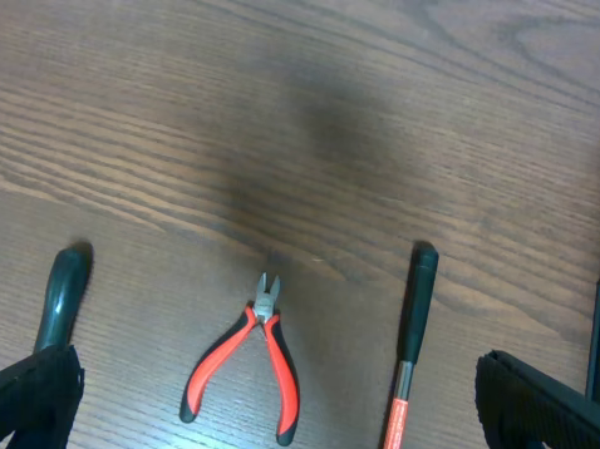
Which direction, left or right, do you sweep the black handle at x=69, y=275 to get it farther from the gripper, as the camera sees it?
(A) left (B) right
A

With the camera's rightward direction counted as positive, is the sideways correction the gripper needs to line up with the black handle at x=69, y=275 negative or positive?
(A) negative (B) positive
A

